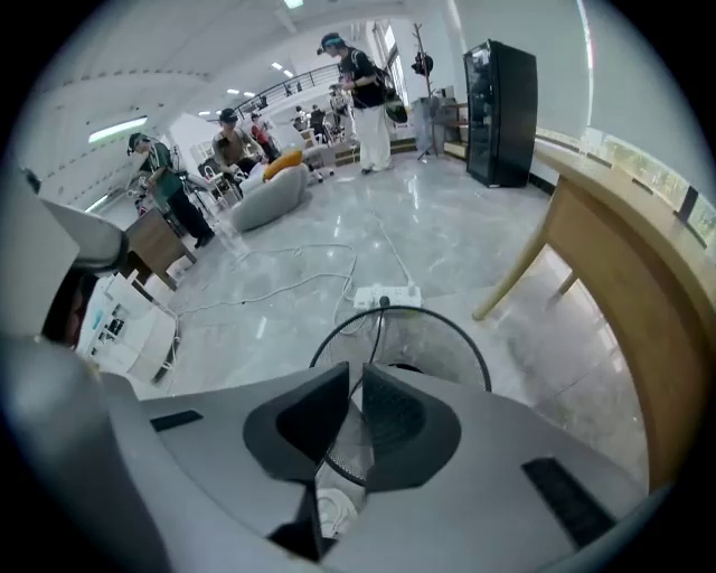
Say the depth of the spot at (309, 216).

About 49.5 inches.

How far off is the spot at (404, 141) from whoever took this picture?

About 95.7 inches.

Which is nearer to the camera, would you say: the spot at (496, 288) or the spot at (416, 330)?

The spot at (496, 288).

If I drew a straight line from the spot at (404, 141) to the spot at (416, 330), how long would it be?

About 132.1 inches.

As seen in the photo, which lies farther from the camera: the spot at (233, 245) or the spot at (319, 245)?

The spot at (233, 245).

